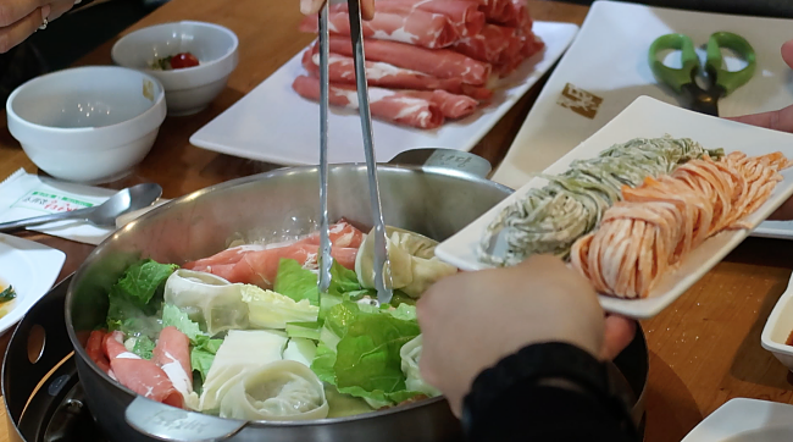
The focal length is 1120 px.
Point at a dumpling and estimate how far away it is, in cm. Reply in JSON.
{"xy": [277, 394], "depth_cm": 61.6}
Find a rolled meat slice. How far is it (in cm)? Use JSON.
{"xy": [388, 77], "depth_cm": 88.8}
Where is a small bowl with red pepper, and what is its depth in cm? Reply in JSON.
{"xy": [182, 61], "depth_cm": 91.4}
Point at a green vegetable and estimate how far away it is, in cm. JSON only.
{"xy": [366, 352], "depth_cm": 61.8}
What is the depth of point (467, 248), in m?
0.593
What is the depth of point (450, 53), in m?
0.891
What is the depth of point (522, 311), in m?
0.534
